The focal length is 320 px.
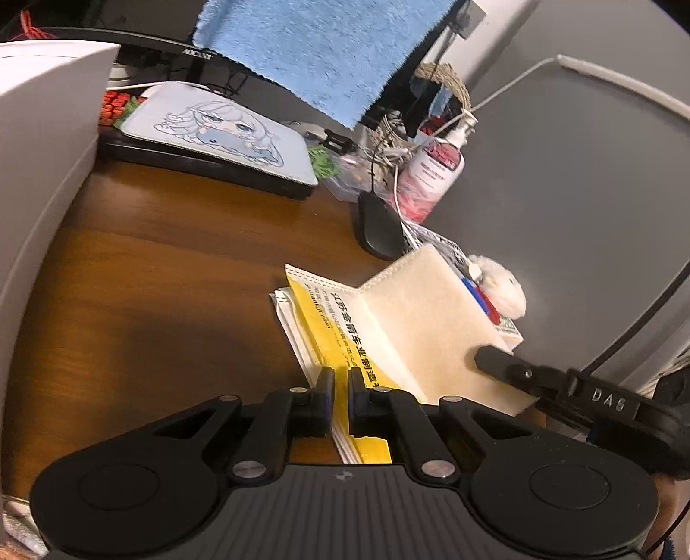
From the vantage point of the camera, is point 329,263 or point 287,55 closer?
point 329,263

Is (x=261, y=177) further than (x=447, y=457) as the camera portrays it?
Yes

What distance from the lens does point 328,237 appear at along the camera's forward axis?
32.3 centimetres

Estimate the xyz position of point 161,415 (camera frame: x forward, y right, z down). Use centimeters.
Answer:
(12.5, -8.6, 5.3)

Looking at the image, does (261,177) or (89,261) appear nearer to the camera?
(89,261)

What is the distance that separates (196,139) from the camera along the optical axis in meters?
0.26

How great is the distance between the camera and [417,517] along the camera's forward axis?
0.05 meters

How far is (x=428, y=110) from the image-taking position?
1.805 feet

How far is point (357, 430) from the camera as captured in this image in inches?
3.97

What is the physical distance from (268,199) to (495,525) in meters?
0.33

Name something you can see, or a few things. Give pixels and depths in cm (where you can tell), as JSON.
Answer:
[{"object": "white box", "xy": [39, 172]}, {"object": "shopping bag", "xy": [341, 328]}, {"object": "wooden desk", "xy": [164, 293], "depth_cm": 17.2}]

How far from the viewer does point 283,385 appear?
177 mm

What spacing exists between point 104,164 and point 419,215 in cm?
42.1

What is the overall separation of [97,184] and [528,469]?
12.18 inches

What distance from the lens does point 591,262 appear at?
30.4 cm

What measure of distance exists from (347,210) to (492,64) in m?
0.44

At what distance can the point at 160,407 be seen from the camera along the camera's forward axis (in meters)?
0.13

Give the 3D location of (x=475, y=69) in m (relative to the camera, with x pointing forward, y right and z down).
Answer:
(0.513, 0.279, -0.498)
